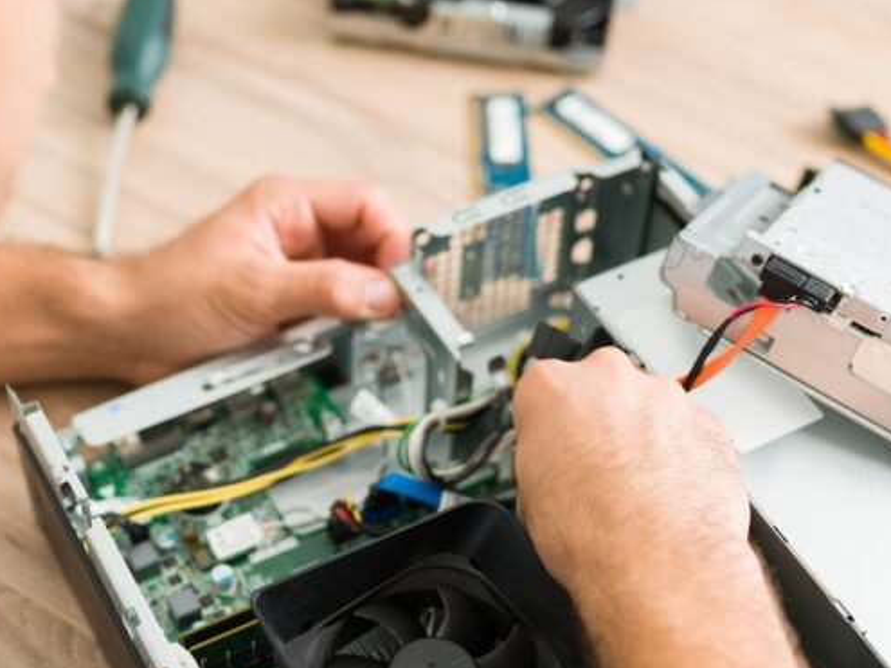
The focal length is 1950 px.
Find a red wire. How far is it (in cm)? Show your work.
Location: (742, 335)
Opposite edges: (690, 391), (776, 301)
Size in pixels = √((776 - 690)² + (391 - 301)²) = 124 px
Actual size ≈ 4.5 cm
Depth = focal length × actual size / size in pixels = 1950 × 4.5 / 124 = 70.8 cm
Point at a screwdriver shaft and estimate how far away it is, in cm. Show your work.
Location: (112, 179)
Opposite edges: (99, 256), (128, 103)
Size in pixels = √((128 - 99)² + (256 - 103)²) = 156 px
Actual size ≈ 7.0 cm
Depth = focal length × actual size / size in pixels = 1950 × 7.0 / 156 = 87.5 cm
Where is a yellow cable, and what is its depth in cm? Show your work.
Location: (260, 479)
Opposite edges: (126, 515), (400, 431)
Size in pixels = √((400 - 126)² + (515 - 431)²) = 287 px
Actual size ≈ 10.7 cm
Depth = focal length × actual size / size in pixels = 1950 × 10.7 / 287 = 72.7 cm
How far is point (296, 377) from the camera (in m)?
0.776
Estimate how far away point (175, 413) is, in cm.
73.6
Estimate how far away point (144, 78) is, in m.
0.908
